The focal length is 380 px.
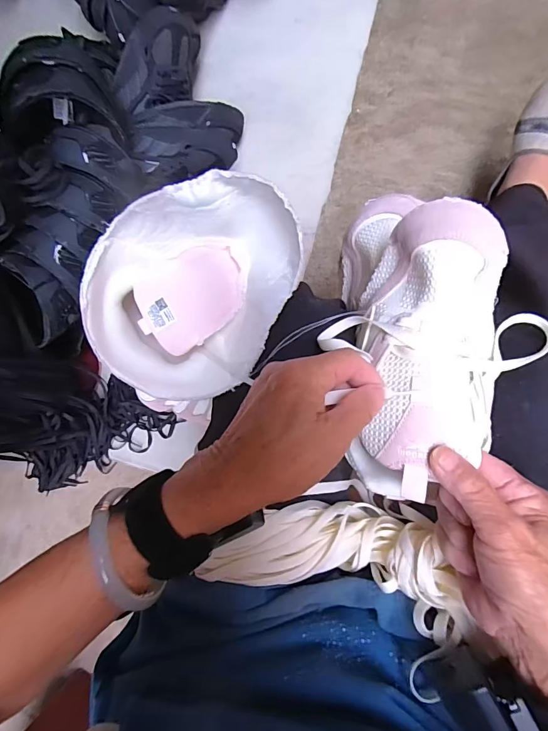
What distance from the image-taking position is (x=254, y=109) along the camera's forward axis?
0.705 m

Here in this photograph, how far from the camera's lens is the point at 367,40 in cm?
67.4

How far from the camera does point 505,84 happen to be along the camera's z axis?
2.090 feet

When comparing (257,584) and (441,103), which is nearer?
(257,584)

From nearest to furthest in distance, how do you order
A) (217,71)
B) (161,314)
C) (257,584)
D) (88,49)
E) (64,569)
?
(64,569), (257,584), (161,314), (88,49), (217,71)

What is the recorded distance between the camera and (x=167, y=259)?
324mm

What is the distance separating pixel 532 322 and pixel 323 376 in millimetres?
192

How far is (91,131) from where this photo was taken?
1.694ft

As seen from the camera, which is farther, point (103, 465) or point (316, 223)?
point (103, 465)

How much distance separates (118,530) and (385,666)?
0.734 feet

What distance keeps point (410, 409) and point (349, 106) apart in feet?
2.118

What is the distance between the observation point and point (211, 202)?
10.88 inches

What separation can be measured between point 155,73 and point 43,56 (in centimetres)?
17.0

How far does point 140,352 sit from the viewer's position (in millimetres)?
364

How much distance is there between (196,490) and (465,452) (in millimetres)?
172

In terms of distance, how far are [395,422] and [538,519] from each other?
0.096 meters

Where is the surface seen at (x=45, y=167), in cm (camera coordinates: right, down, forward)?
(-30.2, -26.1, 50.3)

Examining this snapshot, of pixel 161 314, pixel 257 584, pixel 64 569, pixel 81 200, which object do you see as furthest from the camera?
pixel 81 200

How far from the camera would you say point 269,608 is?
11.66 inches

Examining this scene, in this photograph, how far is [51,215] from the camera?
20.68 inches

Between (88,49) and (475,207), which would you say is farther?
(88,49)

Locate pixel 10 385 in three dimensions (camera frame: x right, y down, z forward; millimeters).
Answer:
(-424, 32, 612)

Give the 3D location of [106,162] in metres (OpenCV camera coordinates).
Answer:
(-0.233, -0.282, 0.529)
